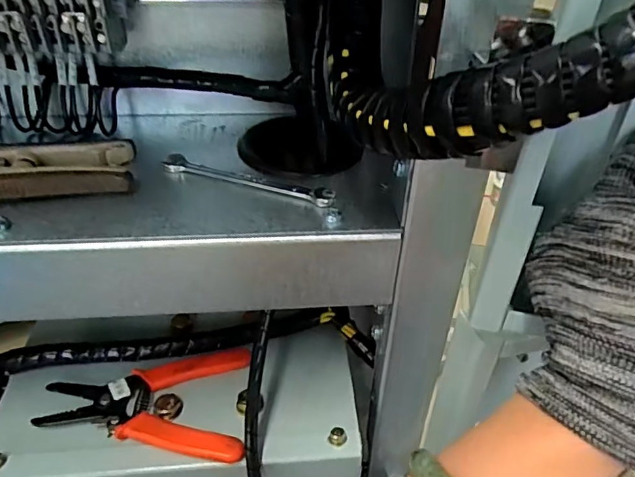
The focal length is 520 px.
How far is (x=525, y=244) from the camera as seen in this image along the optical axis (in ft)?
0.74

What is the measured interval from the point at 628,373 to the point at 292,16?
0.840 feet

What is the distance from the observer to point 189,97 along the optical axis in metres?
0.40

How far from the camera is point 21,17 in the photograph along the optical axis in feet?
0.99

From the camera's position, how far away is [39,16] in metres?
0.30

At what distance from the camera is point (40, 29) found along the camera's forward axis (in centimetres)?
30.3

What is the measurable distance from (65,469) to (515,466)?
0.978 ft

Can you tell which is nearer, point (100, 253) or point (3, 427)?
point (100, 253)

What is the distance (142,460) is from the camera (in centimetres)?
35.1

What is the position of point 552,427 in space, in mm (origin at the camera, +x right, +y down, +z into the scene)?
(93, 75, 198)

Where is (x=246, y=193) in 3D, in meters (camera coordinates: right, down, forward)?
(-0.041, -0.026, 0.304)

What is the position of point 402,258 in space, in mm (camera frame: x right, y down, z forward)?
(48, 12, 293)

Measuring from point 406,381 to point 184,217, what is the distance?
17.7cm

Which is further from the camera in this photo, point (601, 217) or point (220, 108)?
point (220, 108)

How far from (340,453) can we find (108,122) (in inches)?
10.86

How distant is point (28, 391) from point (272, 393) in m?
0.18

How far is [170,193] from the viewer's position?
0.30 metres

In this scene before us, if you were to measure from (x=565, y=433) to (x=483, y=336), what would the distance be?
0.09 meters

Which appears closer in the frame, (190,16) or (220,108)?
(190,16)

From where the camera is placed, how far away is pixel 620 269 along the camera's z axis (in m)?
0.17

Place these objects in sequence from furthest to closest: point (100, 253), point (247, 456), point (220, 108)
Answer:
point (220, 108) → point (247, 456) → point (100, 253)

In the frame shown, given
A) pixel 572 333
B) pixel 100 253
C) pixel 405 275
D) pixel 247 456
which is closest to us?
pixel 572 333

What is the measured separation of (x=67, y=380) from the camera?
0.40 metres
